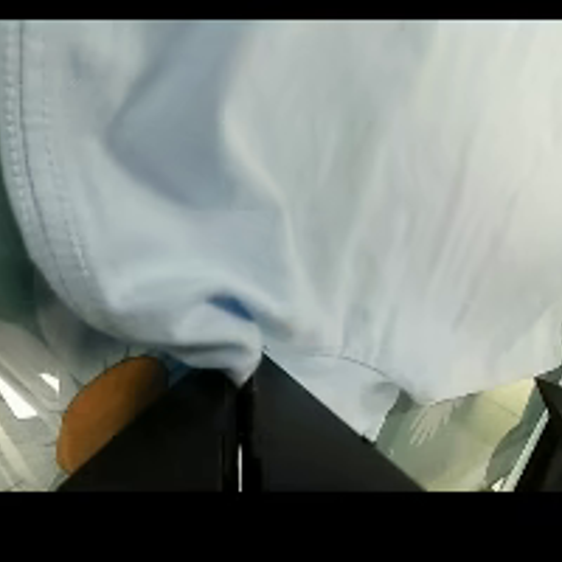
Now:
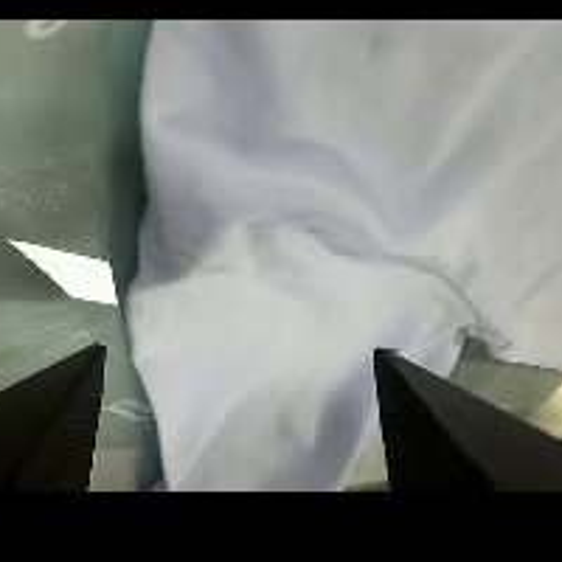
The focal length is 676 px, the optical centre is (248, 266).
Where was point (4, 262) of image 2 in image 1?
out of view
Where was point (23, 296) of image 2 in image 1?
out of view
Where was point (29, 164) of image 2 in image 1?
out of view
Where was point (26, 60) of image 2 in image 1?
out of view
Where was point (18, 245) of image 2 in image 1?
out of view
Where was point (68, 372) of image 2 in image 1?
on the gripper
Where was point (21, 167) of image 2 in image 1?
out of view
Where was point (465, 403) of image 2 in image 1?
on the gripper
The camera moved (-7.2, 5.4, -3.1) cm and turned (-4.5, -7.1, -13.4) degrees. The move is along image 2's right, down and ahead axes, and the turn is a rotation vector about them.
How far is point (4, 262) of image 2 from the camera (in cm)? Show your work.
Match in image 1: out of view, so can't triangulate
Depth ~ 15.9 cm
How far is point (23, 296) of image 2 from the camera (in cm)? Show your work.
Match in image 1: out of view, so can't triangulate
Depth ~ 16.9 cm
